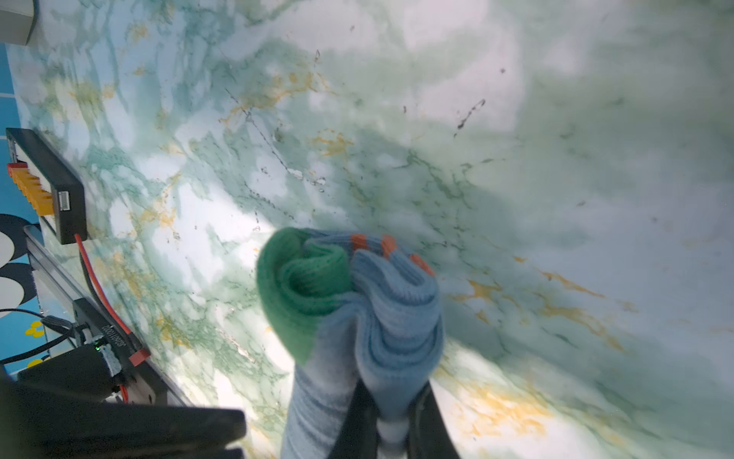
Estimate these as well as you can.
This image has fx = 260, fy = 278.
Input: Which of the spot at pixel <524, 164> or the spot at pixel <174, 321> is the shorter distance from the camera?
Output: spot at pixel <524, 164>
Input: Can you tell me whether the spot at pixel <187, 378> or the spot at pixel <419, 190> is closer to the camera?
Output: spot at pixel <419, 190>
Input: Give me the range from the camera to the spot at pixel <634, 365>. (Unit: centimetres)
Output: 8.5
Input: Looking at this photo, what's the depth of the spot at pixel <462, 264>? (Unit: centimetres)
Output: 10.4
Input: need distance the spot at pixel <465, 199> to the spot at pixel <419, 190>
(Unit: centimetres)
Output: 1.9
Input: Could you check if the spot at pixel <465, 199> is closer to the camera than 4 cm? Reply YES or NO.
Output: NO
